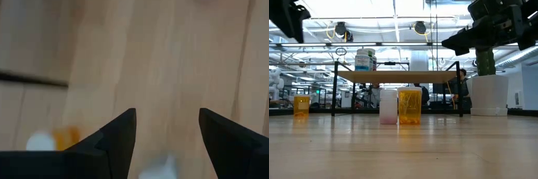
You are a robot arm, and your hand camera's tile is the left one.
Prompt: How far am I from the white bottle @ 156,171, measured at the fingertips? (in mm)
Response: Around 191mm.

